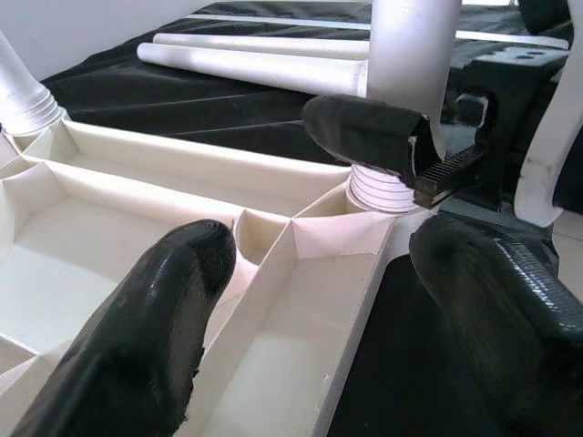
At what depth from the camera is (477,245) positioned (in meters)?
0.07

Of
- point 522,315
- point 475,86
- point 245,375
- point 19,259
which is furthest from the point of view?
point 19,259

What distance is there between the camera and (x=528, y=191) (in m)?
0.12

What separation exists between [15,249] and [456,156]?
0.32m

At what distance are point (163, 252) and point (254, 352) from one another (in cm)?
14.5

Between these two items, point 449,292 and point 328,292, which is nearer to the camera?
point 449,292

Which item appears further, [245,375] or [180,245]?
[245,375]

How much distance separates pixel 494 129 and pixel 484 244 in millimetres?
69

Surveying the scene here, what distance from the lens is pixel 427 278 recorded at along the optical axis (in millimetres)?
94

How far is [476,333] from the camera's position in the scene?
0.07 m

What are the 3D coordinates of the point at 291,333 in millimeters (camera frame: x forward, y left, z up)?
(208, 1, -64)

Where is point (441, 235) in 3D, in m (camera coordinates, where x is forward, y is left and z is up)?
(0.085, -0.034, -0.004)

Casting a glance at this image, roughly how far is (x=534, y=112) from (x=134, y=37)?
75.5 centimetres

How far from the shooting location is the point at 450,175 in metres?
0.13

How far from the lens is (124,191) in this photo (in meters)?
0.28

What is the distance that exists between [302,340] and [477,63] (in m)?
0.15

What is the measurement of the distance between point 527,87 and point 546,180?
0.03 meters

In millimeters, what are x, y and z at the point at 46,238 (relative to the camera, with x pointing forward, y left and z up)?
(290, 193, -15)

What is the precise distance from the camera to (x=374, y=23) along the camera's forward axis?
0.16 metres

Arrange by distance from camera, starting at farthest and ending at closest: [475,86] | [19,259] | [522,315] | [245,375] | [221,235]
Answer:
1. [19,259]
2. [245,375]
3. [475,86]
4. [221,235]
5. [522,315]

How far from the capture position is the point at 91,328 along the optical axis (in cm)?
6.1

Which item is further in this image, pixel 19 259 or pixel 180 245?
pixel 19 259

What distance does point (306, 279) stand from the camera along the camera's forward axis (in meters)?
0.23
